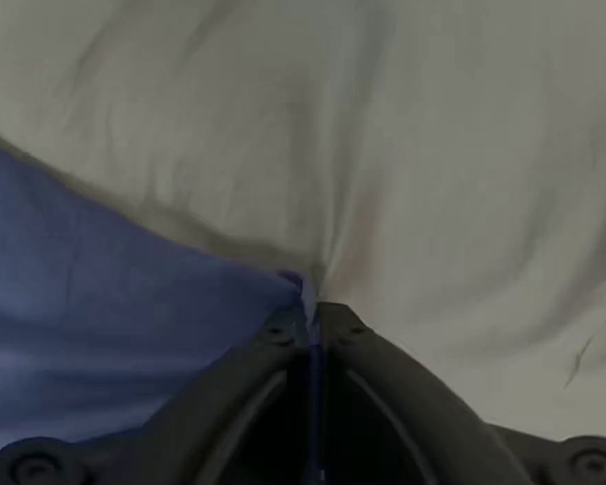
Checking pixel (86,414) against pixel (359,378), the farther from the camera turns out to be pixel (86,414).
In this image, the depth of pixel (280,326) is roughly 10.2 centimetres.
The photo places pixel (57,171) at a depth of 10.8 centimetres.
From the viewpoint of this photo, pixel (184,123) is 11.2 centimetres away.
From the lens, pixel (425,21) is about 12.2 centimetres away.
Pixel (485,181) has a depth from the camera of 12.1 centimetres.
